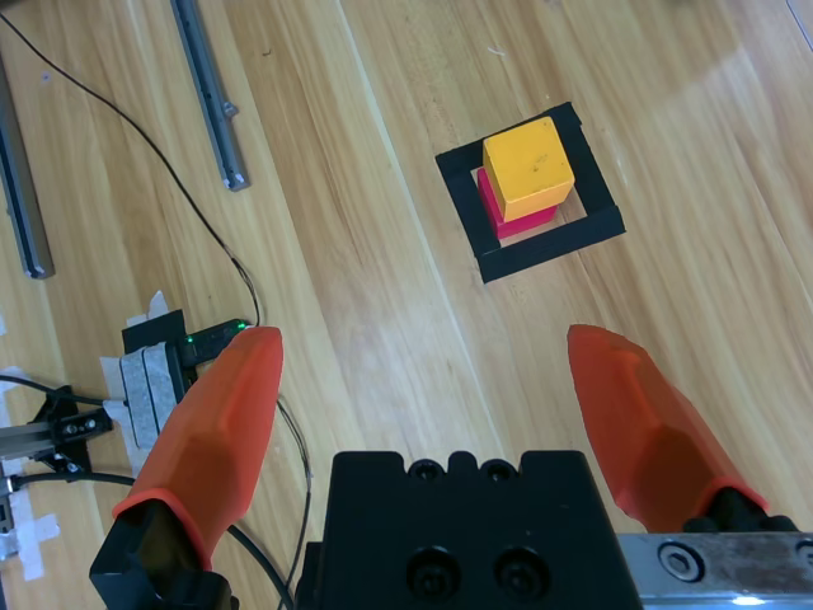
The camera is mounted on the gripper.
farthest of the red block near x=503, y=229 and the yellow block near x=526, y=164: The red block
